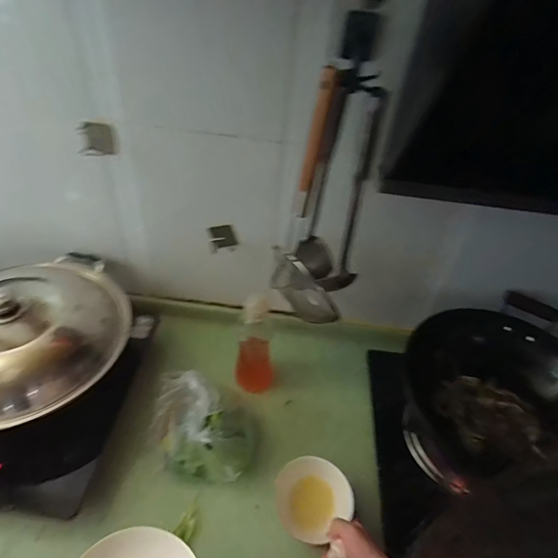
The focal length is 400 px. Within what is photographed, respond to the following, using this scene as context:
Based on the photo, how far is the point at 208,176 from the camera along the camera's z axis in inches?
27.02

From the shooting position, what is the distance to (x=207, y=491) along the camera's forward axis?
2.119 ft

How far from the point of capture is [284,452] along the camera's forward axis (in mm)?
713

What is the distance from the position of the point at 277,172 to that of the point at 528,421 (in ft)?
2.021

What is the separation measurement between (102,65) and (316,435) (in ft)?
2.340

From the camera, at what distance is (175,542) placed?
46.9cm

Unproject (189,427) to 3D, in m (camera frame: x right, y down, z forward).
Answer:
(-0.138, 0.231, 0.614)

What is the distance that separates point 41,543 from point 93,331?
333mm

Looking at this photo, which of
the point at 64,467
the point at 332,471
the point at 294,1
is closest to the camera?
the point at 294,1

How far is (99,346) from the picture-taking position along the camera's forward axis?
685mm

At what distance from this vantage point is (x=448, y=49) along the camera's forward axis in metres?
0.460

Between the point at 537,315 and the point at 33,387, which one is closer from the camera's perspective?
the point at 33,387

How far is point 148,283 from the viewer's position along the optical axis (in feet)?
2.771

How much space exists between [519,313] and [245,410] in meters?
0.576

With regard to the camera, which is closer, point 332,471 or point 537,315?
point 332,471

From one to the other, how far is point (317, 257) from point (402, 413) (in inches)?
13.13

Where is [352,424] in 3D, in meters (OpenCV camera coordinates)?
(0.142, 0.279, 0.759)

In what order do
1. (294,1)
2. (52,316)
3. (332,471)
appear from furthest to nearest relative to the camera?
(52,316)
(332,471)
(294,1)

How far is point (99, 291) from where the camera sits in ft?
2.307

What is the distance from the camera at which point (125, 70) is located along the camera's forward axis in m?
0.593

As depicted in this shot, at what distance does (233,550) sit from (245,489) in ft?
0.287

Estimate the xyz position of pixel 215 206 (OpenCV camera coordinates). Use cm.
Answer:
(-11.5, -13.1, 71.7)

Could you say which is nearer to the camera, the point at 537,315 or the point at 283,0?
the point at 283,0
